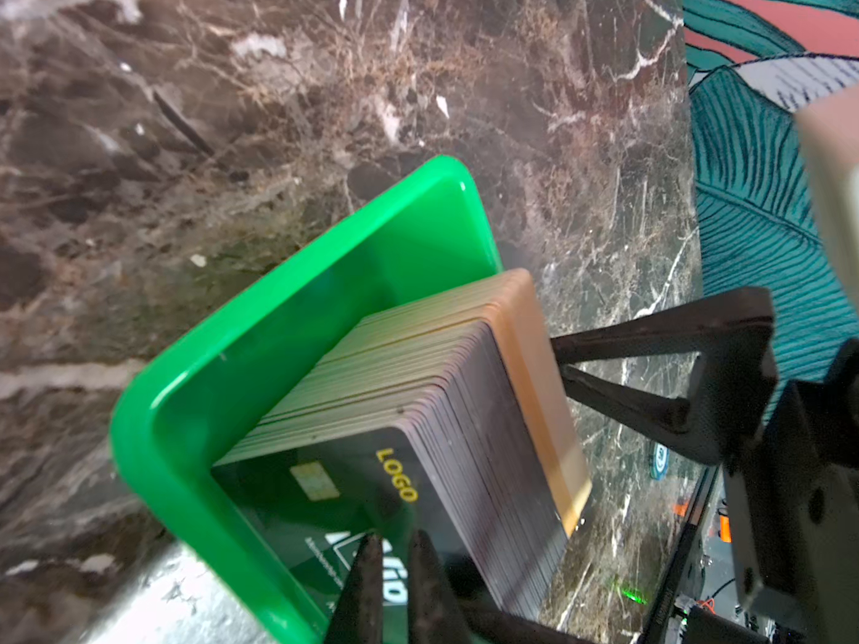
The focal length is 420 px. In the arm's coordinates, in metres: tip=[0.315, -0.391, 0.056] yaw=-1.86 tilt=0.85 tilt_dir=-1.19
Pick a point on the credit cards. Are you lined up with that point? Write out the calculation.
Credit cards: at (427, 371)
Going straight down, the gripper lands at: (349, 534)
Gap right in the picture ≈ 0.007 m
Gap up in the picture ≈ 0.039 m
Picture right, in the arm's axes = (cos(yaw), sin(yaw)) = (cos(-1.86), sin(-1.86)) = (-0.285, -0.958)
Picture up, in the arm's axes = (-sin(yaw), cos(yaw)) = (0.958, -0.285)
Move = gap right × picture right + gap up × picture up = 0.007 × (-0.285, -0.958) + 0.039 × (0.958, -0.285) = (0.035, -0.018) m
New position = tip + move = (0.315, -0.391) + (0.035, -0.018) = (0.350, -0.409) m
Distance to move = √(0.035² + (-0.018)²) = 0.039 m
Lined up (within 0.02 m)? 0.039 ≥ 0.02, so no
